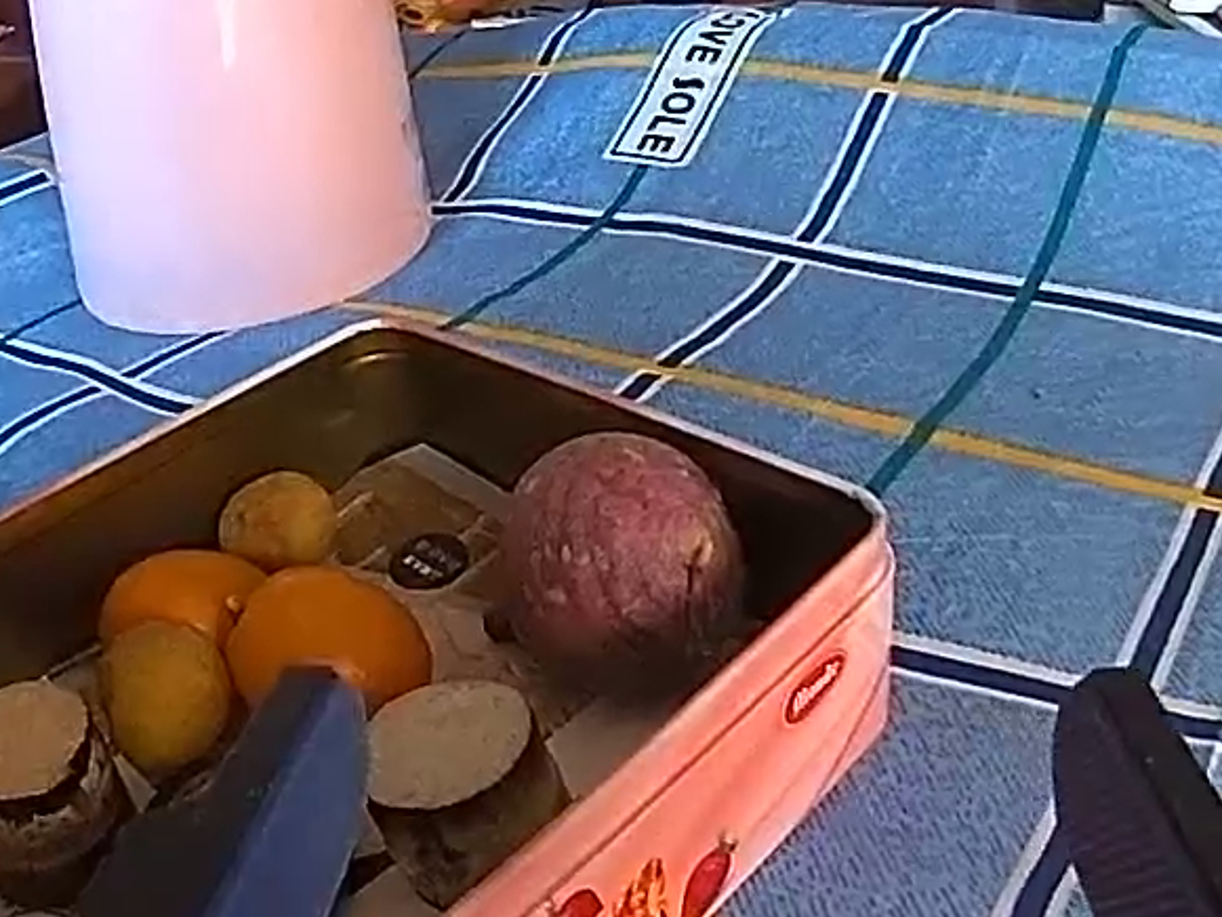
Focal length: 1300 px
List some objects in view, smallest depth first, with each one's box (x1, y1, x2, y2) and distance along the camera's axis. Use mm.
- cylindrical cork piece: [368, 681, 570, 909]; 197 mm
- small yellow fruit: [101, 618, 233, 782]; 212 mm
- orange fruit: [225, 566, 433, 711]; 228 mm
- purple round vegetable: [503, 431, 745, 686]; 228 mm
- orange fruit: [97, 549, 265, 646]; 240 mm
- small yellow fruit: [219, 471, 337, 570]; 278 mm

